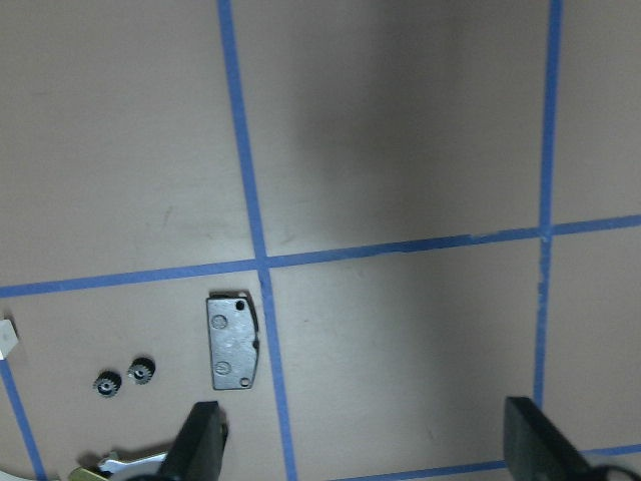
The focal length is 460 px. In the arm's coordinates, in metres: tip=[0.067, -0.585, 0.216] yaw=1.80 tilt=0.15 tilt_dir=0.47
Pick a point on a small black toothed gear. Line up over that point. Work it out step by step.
Small black toothed gear: at (107, 383)
Spot straight below the gripper: (329, 239)
Offset right in the image ≈ -0.200 m
Offset up in the image ≈ -0.123 m
Image right, in the arm's axes = (cos(yaw), sin(yaw)) = (cos(1.80), sin(1.80)) = (-0.227, 0.974)
Image up, in the arm's axes = (-sin(yaw), cos(yaw)) = (-0.974, -0.227)
Move = offset right · image right + offset up · image up = -0.200 · (-0.227, 0.974) + (-0.123) · (-0.974, -0.227) = (0.165, -0.167) m
Goal = tip + move = (0.067, -0.585) + (0.165, -0.167) = (0.232, -0.752) m
Distance to move = √(0.165² + (-0.167)²) = 0.235 m
Lined up to begin with (within 0.02 m)? 0.235 ≥ 0.02, so no
